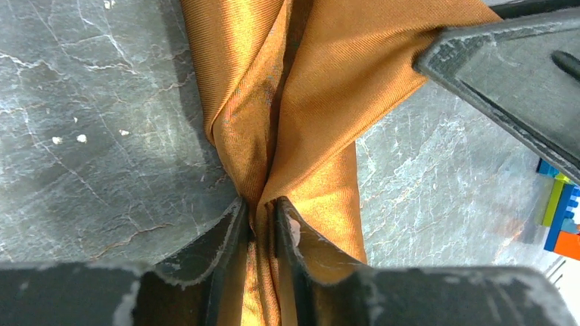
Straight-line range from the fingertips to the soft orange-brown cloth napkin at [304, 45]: 7.1 centimetres.
